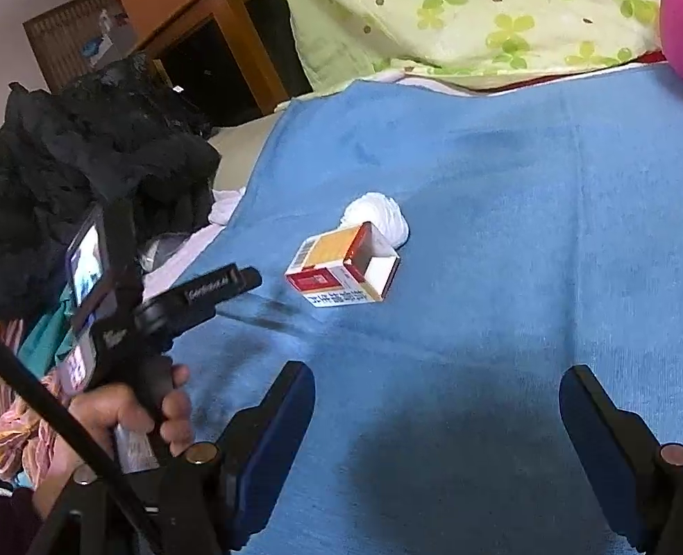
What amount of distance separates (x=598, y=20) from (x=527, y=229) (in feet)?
1.916

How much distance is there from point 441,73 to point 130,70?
2.750 feet

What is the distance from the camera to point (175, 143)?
0.756 meters

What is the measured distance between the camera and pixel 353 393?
28.0cm

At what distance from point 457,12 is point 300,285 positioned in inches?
26.61

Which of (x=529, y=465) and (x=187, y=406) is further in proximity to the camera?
(x=187, y=406)

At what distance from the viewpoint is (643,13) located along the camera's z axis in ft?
1.685

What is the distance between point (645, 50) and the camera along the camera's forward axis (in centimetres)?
52.6

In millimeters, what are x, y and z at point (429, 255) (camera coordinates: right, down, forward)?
(74, -18, 354)

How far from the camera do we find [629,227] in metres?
0.253

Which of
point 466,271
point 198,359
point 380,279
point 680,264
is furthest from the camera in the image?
point 198,359

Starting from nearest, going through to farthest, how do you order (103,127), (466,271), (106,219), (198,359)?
(106,219) < (466,271) < (198,359) < (103,127)

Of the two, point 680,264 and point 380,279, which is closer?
point 680,264

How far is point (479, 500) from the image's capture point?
181mm

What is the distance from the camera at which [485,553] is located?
15.8 centimetres

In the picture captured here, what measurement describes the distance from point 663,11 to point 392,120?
435mm

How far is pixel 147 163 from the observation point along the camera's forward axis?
2.163 ft

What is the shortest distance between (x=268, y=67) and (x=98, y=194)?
569mm

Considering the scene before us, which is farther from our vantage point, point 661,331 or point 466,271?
point 466,271

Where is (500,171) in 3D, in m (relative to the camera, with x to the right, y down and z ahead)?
(0.159, -0.109, 0.404)

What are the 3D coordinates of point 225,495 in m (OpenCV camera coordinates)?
(-0.025, 0.042, 0.075)

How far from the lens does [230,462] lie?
0.266 feet

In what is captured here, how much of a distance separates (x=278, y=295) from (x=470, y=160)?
258mm
